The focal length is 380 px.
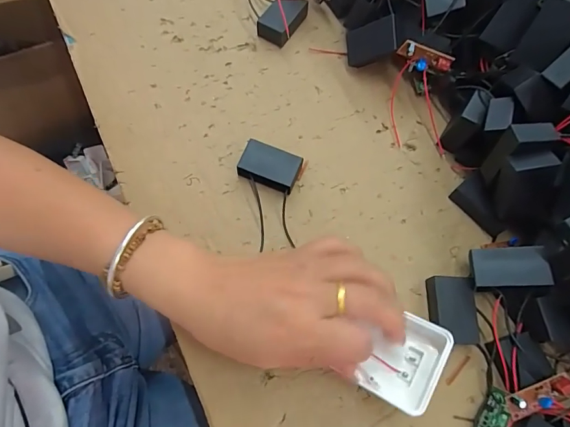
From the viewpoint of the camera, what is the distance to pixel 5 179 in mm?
241

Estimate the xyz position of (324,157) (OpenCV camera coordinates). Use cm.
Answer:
(3.3, -4.8, 33.3)

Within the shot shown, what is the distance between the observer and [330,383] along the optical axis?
0.27 m

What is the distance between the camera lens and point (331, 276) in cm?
22.1

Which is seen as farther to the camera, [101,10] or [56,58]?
[56,58]

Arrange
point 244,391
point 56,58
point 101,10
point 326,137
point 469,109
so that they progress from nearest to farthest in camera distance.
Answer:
point 244,391, point 469,109, point 326,137, point 101,10, point 56,58

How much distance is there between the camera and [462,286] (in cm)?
28.5

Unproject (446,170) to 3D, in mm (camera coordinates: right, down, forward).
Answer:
(139, -37, 335)

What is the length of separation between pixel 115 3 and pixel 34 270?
0.28m

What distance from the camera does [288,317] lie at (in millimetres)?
208

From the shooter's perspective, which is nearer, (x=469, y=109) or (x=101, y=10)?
(x=469, y=109)

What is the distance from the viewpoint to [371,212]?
0.32 metres

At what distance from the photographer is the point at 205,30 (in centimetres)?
37.4

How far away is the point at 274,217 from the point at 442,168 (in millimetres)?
152

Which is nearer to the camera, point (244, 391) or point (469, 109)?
point (244, 391)

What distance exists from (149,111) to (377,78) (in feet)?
0.70

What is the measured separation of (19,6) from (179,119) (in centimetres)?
109.0

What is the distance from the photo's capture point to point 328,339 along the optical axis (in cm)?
20.4

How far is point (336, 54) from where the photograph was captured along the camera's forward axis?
0.37 m

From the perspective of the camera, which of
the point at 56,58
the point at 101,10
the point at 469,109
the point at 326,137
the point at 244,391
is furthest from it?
the point at 56,58

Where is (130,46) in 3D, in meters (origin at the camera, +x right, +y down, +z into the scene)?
(-0.146, -0.157, 0.361)

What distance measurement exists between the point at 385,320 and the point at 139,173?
0.743 feet

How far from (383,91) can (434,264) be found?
0.539 ft
